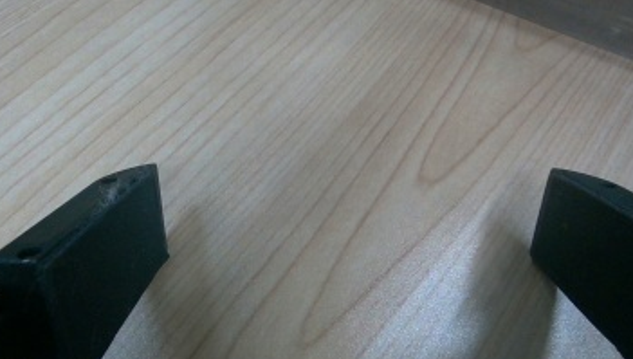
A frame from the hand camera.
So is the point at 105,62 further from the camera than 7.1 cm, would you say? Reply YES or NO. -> YES
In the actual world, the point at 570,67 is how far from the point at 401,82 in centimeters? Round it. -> 5 cm or so.
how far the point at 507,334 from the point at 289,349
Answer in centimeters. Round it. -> It comes to 5 cm.
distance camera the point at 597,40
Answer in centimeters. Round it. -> It's about 13 cm away.
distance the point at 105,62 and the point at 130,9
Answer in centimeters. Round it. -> That's roughly 2 cm.
